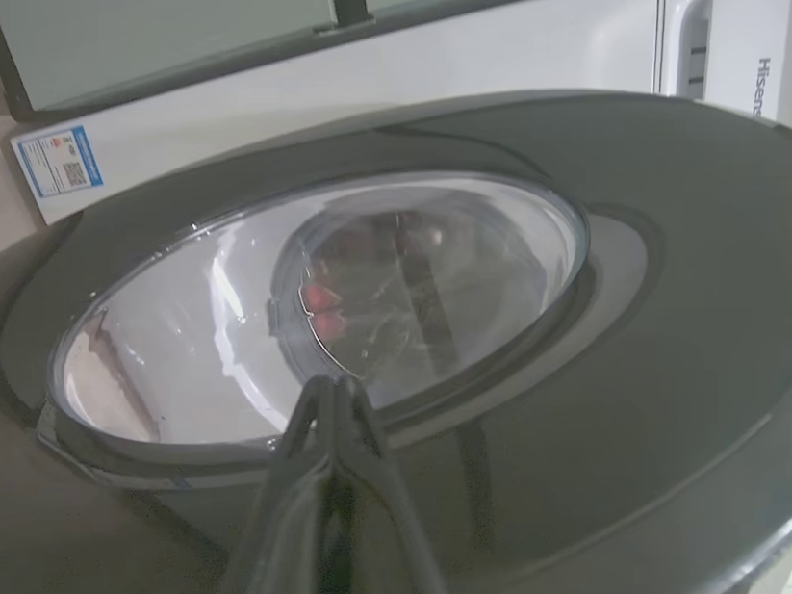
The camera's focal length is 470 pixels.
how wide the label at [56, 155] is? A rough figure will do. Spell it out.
Seven centimetres.
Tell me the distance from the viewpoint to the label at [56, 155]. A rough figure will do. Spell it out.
Fifty-seven centimetres.
